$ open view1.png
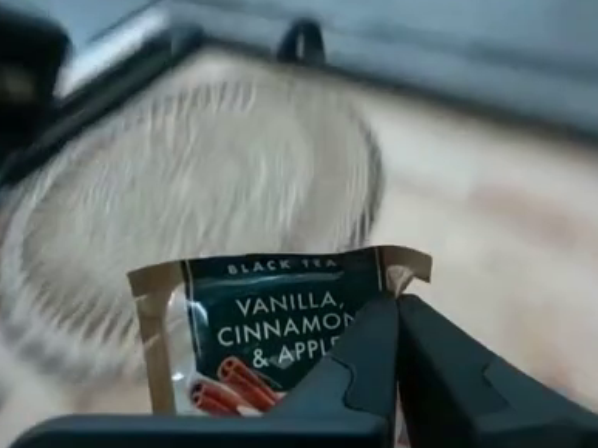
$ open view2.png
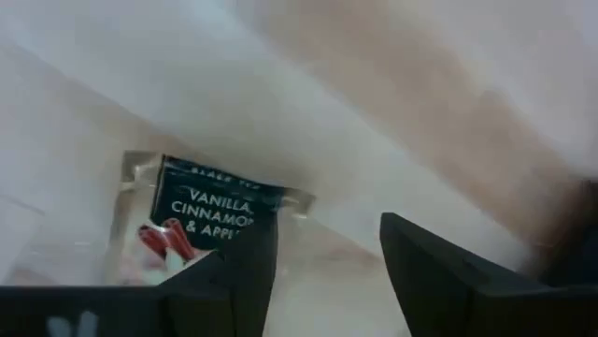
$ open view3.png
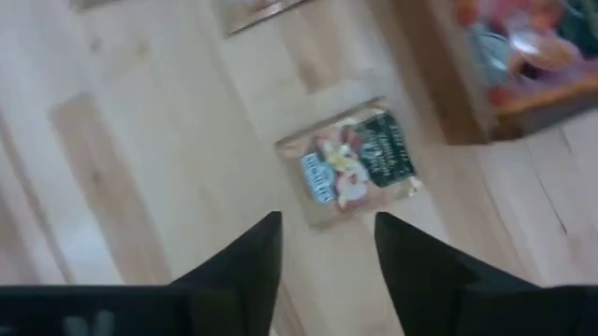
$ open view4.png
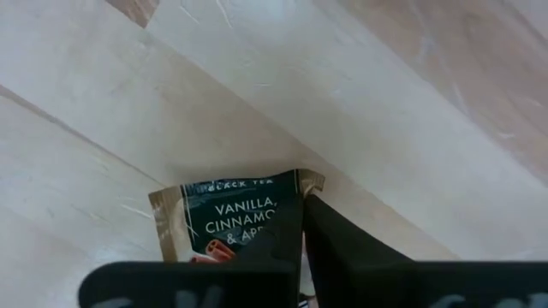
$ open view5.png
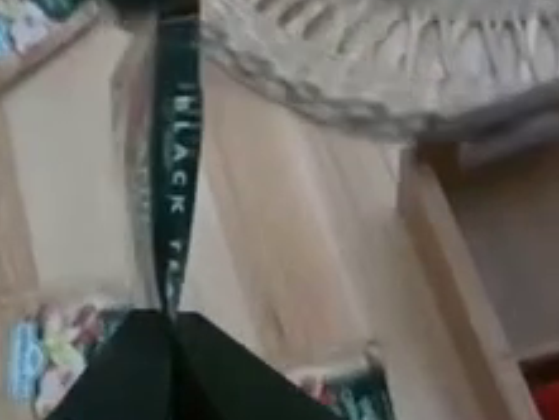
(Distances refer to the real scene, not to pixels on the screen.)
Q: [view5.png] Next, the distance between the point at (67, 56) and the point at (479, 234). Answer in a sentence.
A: The distance of the point at (67, 56) from the point at (479, 234) is about 8.4 inches.
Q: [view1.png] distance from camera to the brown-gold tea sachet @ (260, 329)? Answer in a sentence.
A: The camera is separated from the brown-gold tea sachet @ (260, 329) by 4.2 inches.
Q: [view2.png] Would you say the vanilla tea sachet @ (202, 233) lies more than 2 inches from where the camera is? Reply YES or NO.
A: YES
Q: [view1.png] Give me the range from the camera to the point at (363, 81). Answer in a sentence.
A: The camera sees the point at (363, 81) at a depth of 21.4 inches.
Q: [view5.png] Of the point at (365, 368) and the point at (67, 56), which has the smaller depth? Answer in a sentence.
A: Comparing how far the point at (365, 368) and the point at (67, 56) are from the camera, the nearer is the point at (365, 368).
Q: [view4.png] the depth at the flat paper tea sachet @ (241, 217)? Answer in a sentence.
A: The flat paper tea sachet @ (241, 217) lies at roughly 3.6 inches from the camera.
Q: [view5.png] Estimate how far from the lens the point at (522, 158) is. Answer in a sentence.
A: The point at (522, 158) lies at roughly 13.3 inches from the camera.
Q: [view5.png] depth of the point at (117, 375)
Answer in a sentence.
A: From the lens, the point at (117, 375) is about 3.3 inches away.
